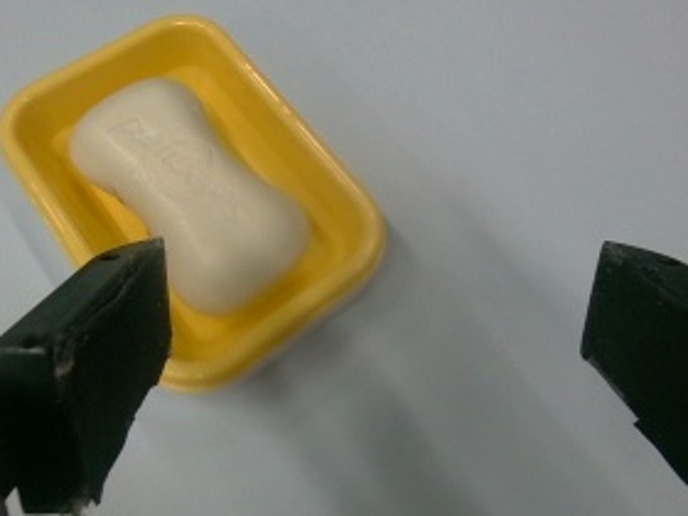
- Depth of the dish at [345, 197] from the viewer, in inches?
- 7.3 inches
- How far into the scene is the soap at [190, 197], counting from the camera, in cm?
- 17.2 centimeters
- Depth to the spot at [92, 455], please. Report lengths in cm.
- 6.7 centimeters
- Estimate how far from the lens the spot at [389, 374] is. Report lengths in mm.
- 201 millimeters
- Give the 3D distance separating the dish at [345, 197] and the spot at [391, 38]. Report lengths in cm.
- 11.3 centimeters
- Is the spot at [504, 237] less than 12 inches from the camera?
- Yes
